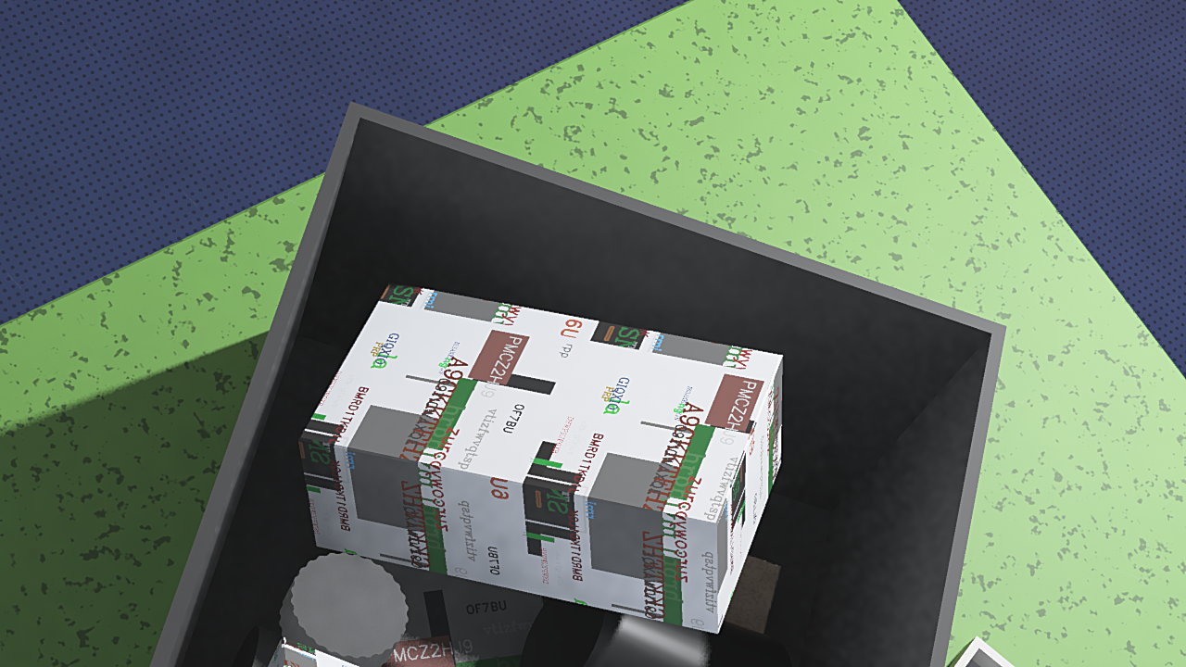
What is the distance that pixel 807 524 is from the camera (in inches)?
47.99

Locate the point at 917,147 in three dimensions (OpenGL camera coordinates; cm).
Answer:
(18.2, 10.4, -133.9)

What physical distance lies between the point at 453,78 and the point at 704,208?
1.011 metres

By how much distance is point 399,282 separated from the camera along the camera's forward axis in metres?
1.124

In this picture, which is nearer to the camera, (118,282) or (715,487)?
(715,487)

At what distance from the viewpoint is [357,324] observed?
3.846 ft

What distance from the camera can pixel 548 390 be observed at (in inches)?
38.82

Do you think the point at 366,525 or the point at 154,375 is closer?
the point at 366,525

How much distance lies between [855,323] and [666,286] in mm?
86

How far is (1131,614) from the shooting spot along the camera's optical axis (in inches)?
48.98

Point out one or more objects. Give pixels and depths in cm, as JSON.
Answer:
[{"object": "cap", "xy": [346, 610], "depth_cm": 99.2}]

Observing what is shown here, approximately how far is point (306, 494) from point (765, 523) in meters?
0.234

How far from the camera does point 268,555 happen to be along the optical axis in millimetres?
1144

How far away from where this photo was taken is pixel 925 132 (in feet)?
4.413

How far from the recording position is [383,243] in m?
1.096

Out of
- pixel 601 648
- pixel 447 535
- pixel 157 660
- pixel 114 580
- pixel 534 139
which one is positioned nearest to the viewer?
pixel 157 660

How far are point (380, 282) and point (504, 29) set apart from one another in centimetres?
120.6

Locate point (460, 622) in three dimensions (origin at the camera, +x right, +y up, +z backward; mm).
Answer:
(-62, -136, -1122)
